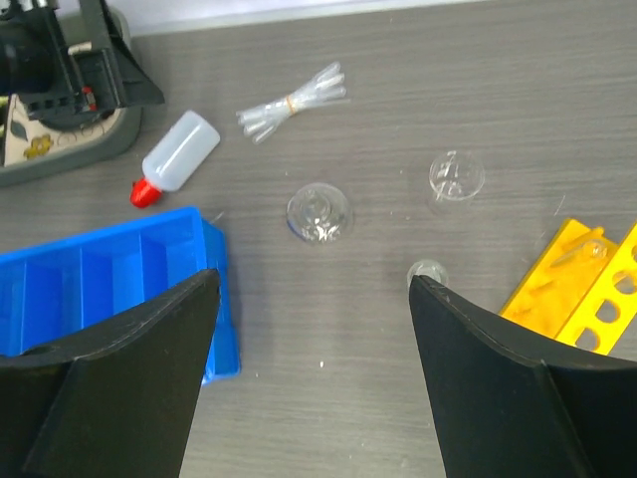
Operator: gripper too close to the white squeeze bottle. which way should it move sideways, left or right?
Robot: right
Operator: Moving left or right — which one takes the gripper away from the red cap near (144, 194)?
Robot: right
